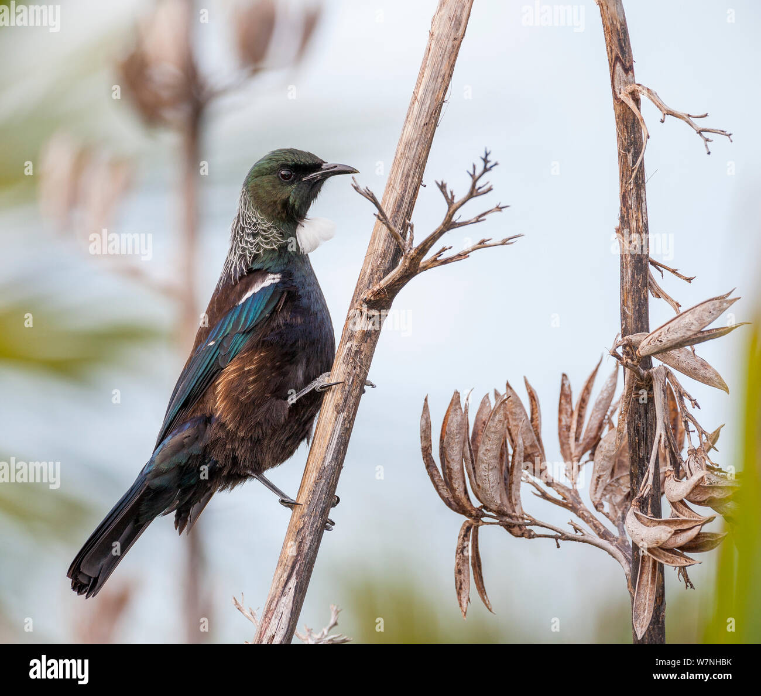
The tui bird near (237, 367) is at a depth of 65.0 centimetres.
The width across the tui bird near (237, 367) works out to 8.4 centimetres.
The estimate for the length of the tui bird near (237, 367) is 30.4 centimetres.
